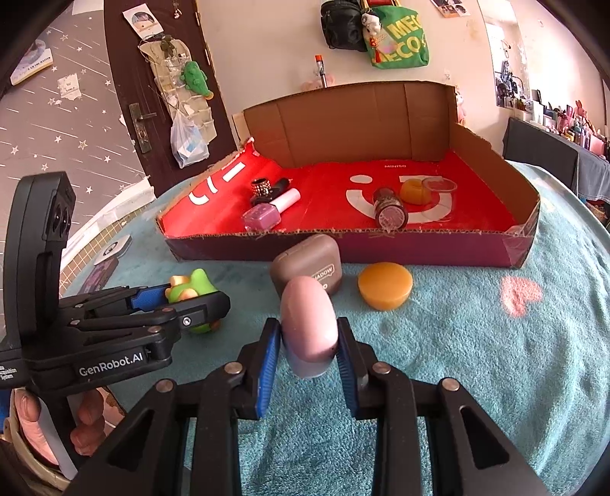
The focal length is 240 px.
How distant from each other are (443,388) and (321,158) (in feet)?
1.292

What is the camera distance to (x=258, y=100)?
3.931ft

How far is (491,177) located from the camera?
0.562ft

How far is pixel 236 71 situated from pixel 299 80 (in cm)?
42.9

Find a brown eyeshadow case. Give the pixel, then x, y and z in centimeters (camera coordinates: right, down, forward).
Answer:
(307, 267), at (0.1, 0.2, 14.3)

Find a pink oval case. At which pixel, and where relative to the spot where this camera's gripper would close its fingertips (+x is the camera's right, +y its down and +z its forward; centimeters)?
(309, 324), offset (0.0, -1.1, -3.0)

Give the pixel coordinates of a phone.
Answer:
(99, 277)

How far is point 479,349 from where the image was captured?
0.109 metres

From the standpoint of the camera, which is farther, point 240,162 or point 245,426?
point 240,162

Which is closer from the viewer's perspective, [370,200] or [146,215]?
[370,200]

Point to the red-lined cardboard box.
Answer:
(419, 252)

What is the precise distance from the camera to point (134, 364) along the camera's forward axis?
7.6 centimetres

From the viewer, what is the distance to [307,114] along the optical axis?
33.1 cm

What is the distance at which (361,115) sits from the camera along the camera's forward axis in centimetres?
30.9

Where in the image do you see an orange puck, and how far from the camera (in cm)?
(385, 286), 14.5 cm

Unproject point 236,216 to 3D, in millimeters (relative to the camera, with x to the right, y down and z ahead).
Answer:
(-91, -63, 293)

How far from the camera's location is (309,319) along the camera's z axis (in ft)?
0.329

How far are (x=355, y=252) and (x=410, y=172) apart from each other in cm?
21.8

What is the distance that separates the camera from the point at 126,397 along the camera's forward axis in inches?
4.94

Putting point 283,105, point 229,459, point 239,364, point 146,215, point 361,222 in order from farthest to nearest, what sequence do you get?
point 146,215 → point 283,105 → point 361,222 → point 239,364 → point 229,459

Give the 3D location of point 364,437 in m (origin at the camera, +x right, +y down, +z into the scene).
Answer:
(0.030, 0.088, 0.093)

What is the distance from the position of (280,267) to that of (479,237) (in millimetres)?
135
